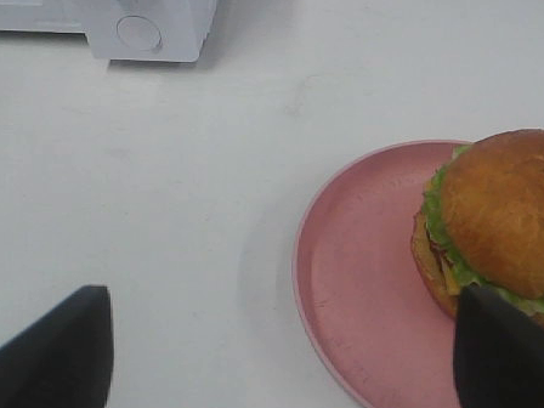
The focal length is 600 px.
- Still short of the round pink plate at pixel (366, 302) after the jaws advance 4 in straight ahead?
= Yep.
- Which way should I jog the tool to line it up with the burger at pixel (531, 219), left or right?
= right
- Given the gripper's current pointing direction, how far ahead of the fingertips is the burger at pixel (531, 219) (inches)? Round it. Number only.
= 7
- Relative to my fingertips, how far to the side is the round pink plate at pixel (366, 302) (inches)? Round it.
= right 2
